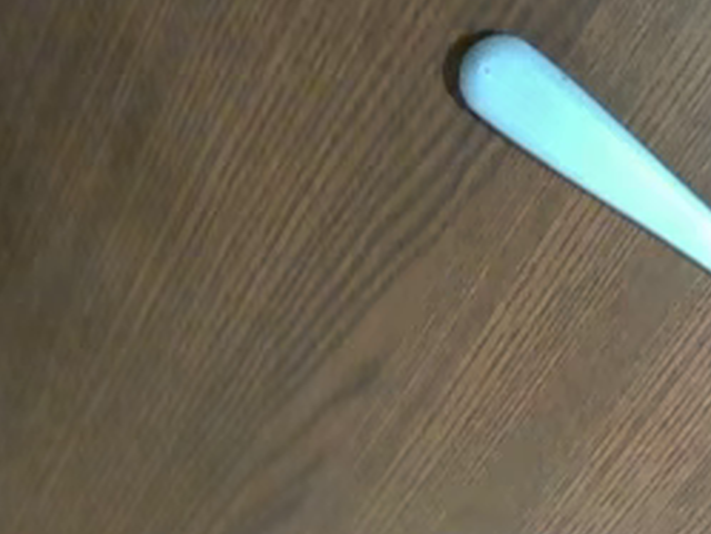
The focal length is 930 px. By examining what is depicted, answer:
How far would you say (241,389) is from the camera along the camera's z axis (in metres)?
0.284

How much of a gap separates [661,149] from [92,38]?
0.499 feet

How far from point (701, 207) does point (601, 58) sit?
0.048m

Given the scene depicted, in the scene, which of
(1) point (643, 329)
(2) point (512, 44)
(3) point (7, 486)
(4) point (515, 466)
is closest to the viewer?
(2) point (512, 44)

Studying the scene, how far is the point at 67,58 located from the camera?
10.38 inches

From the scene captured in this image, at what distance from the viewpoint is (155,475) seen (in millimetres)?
299

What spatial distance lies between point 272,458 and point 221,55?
11.9cm

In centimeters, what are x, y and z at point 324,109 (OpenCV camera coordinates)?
(-0.7, -4.2, 25.4)

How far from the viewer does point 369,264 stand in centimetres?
26.5

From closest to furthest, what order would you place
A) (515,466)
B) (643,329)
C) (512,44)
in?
1. (512,44)
2. (643,329)
3. (515,466)

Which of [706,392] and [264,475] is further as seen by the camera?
[264,475]

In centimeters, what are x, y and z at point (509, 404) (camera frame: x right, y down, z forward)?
(4.6, 4.1, 27.0)

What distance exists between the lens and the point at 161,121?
264mm

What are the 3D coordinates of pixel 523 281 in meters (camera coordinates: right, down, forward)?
(0.048, 0.004, 0.258)

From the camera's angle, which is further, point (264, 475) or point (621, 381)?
point (264, 475)

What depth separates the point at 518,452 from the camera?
274mm

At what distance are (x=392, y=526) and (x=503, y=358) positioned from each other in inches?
2.66

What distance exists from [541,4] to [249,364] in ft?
0.432

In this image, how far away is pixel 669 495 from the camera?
0.884 ft

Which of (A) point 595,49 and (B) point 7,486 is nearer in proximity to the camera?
(A) point 595,49

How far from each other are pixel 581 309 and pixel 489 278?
28mm

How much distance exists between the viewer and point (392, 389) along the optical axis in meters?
0.275

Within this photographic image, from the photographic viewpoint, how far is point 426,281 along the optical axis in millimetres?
264
